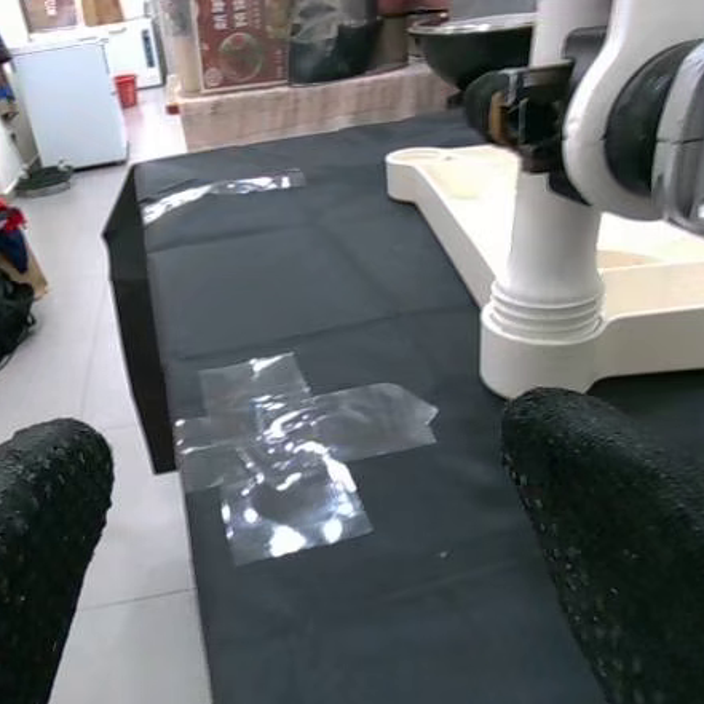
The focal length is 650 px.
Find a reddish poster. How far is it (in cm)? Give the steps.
Location: (241, 32)
Opposite edges: (200, 45), (286, 45)
Size in the image = 286 - 200 = 86 px
Physical size ≈ 17.8 cm
Depth = focal length × physical size / size in the image = 650 × 17.8 / 86 = 134.5 cm
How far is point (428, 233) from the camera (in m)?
0.51
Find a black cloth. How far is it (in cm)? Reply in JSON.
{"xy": [412, 642], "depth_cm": 20.7}
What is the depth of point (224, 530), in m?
0.26
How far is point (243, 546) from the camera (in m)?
0.25
